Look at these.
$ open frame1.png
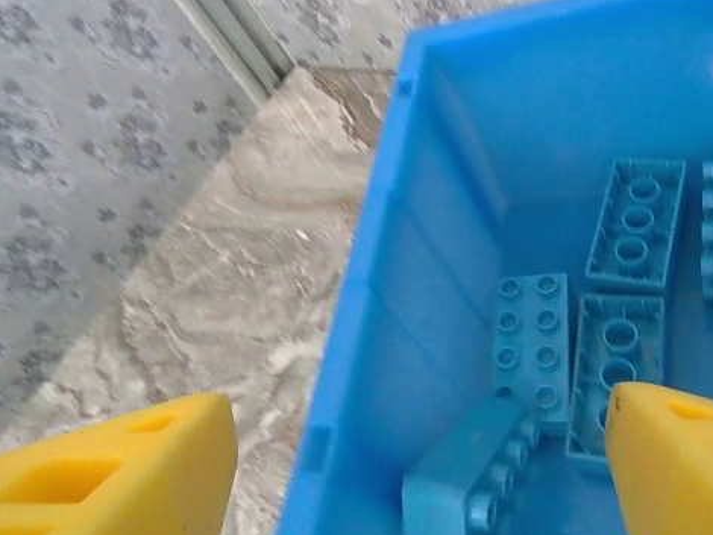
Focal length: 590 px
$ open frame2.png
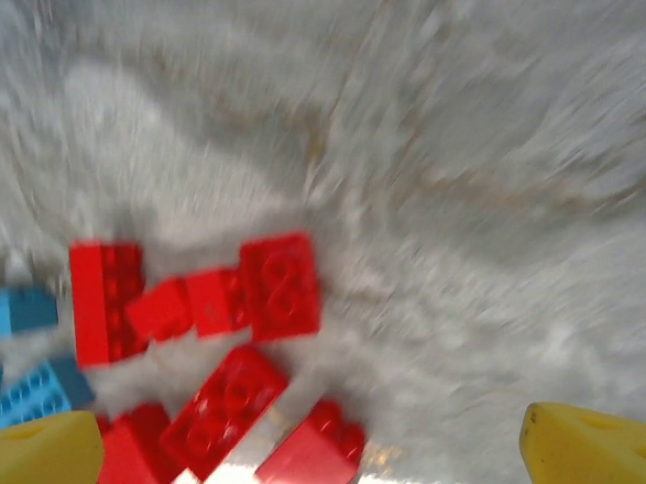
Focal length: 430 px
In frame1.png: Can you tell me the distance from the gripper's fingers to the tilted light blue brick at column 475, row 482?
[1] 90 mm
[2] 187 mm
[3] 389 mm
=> 1
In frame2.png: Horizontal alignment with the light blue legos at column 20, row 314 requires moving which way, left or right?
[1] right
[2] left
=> 2
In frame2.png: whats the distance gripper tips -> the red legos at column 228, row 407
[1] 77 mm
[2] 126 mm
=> 2
